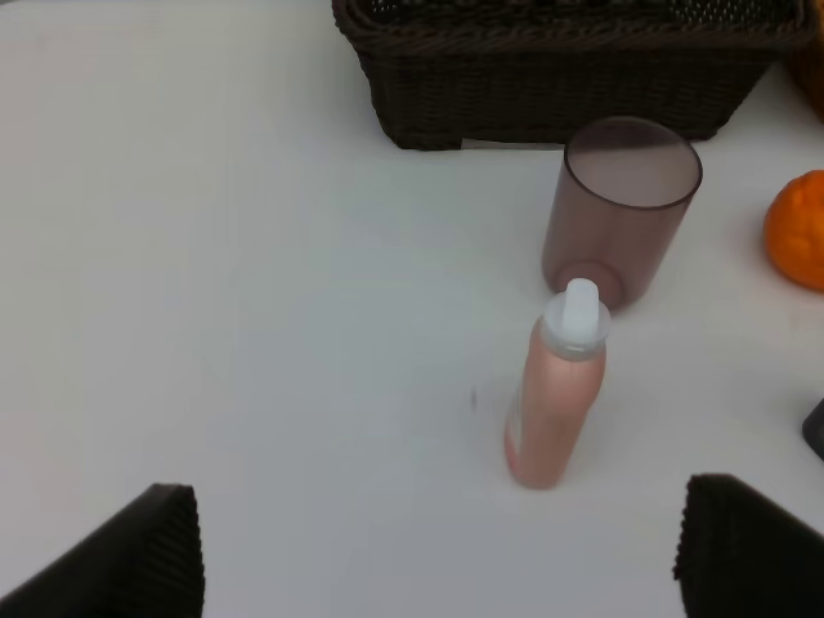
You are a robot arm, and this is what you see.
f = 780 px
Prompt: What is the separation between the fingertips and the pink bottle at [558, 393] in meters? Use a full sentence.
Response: From the end effector fingertips to the pink bottle at [558, 393] it is 0.217 meters.

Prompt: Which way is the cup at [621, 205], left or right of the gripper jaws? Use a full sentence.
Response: Measured against the claw, the cup at [621, 205] lies right.

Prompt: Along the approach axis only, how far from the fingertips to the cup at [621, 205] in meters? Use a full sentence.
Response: The approach-axis offset between the TCP and the cup at [621, 205] is 0.269 meters.

